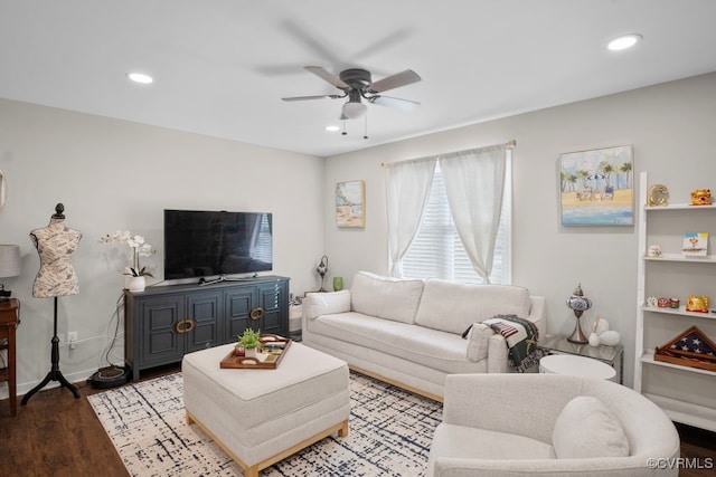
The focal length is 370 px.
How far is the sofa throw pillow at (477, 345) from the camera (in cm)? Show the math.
Edge pixels: (477, 322), (477, 362)
Actual span ≈ 29.2 cm
Span in the image = 362 - 322 = 40 px
Distance = focal length × actual span / span in the image = 370 × 29.2 / 40 = 270.1 cm
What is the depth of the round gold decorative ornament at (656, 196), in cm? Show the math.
Edge pixels: (658, 183), (658, 206)
Actual span ≈ 16.9 cm
Span in the image = 206 - 183 = 23 px
Distance = focal length × actual span / span in the image = 370 × 16.9 / 23 = 271.9 cm
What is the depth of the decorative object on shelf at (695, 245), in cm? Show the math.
Edge pixels: (682, 244), (708, 244)
Actual span ≈ 17.9 cm
Span in the image = 708 - 682 = 26 px
Distance = focal length × actual span / span in the image = 370 × 17.9 / 26 = 254.7 cm
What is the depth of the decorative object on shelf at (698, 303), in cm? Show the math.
Edge pixels: (686, 304), (709, 304)
Actual span ≈ 16.0 cm
Span in the image = 709 - 686 = 23 px
Distance = focal length × actual span / span in the image = 370 × 16.0 / 23 = 257.4 cm
